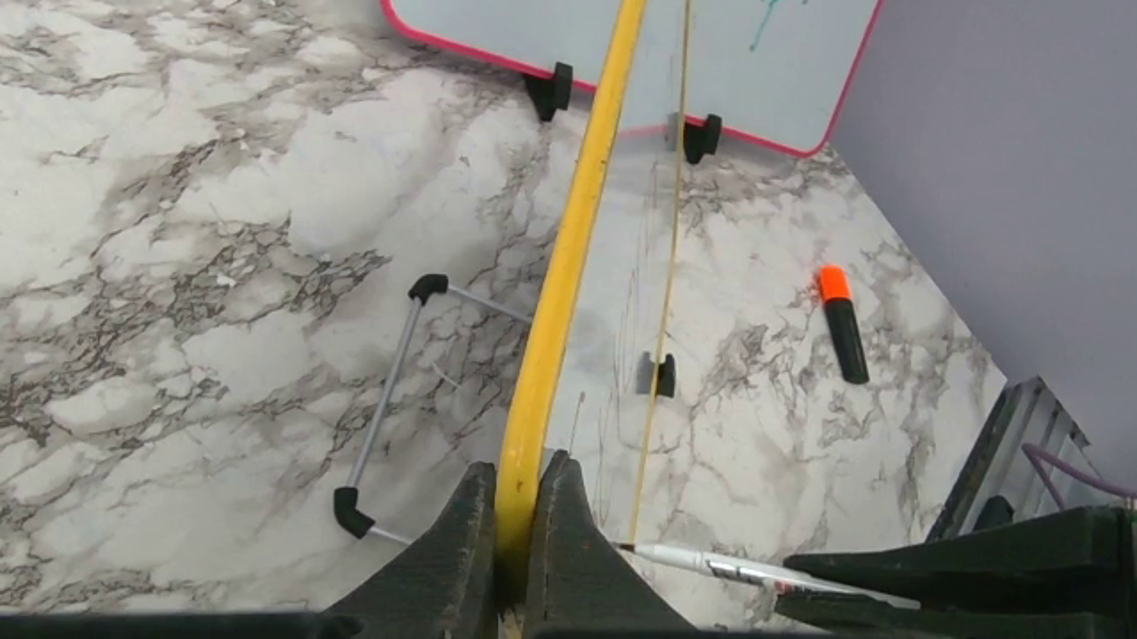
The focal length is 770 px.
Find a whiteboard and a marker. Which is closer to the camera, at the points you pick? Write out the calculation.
Whiteboard: pixel (511, 6), depth ≈ 50.8 cm
Marker: pixel (831, 275), depth ≈ 66.2 cm
Depths: 50.8 < 66.2
Closer to the camera: whiteboard
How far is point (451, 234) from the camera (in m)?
0.463
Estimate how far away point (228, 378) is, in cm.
35.2
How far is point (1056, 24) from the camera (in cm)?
66.5
